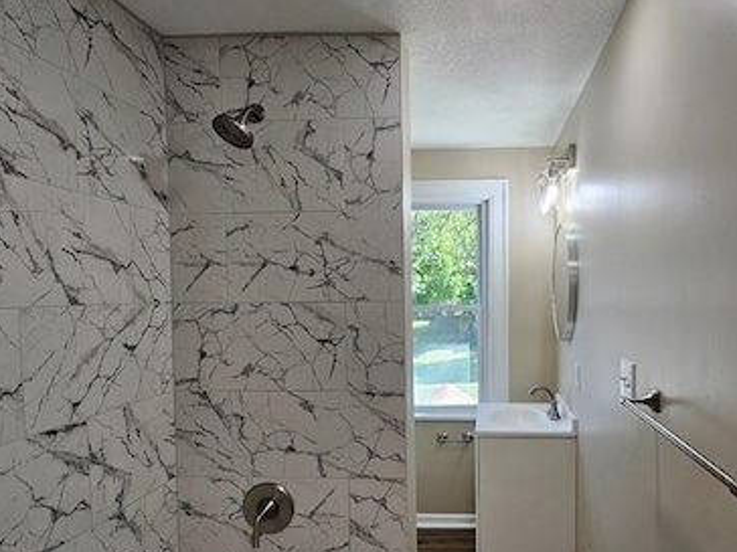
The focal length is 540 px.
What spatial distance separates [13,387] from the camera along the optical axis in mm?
1347

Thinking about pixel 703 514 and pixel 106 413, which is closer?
pixel 703 514

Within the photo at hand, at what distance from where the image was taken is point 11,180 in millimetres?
1389

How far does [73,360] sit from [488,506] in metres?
1.79

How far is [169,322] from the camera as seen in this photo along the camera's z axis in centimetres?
194

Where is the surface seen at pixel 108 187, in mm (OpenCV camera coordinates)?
(-705, -240, 1704)

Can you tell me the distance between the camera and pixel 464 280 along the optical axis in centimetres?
343

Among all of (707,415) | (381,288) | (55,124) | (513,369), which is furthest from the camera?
(513,369)

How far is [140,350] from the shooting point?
1782 mm

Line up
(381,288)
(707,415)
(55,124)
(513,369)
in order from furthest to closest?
(513,369), (381,288), (55,124), (707,415)

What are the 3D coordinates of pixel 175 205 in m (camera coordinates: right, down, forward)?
(-0.61, -0.22, 1.97)

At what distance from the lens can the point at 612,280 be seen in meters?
1.68

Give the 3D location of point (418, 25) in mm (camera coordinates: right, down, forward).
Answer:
(183, -804, 1804)

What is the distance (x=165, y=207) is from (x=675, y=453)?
1707 mm

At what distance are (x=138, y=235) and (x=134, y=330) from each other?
291 millimetres

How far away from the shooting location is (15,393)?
1351mm

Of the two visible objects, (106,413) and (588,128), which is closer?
(106,413)

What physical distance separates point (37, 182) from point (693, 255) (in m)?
1.50

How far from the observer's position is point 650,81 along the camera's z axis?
1.28 m

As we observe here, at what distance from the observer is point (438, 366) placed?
3443mm

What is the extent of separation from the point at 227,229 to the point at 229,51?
589 millimetres

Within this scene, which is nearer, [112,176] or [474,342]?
[112,176]

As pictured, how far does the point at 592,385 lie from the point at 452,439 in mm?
1444
